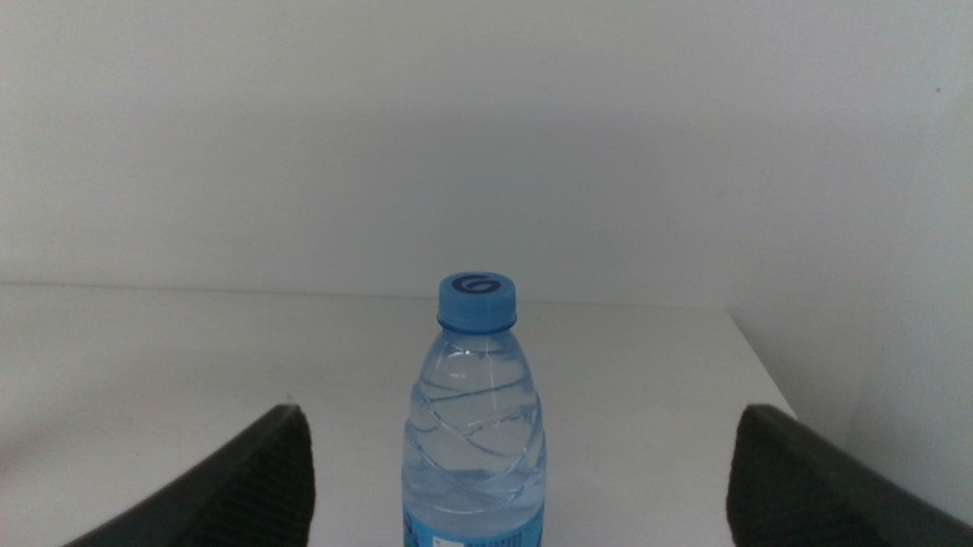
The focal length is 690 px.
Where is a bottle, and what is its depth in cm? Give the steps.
Location: (475, 448)
Edge pixels: (411, 409), (540, 409)
Apparent span = 540 - 411 = 129 px
Real span: about 5.3 cm
Distance = focal length * real span / apparent span = 690 * 5.3 / 129 = 28.3 cm
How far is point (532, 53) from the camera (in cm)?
57.6
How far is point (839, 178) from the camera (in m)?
0.60
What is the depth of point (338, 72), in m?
0.59
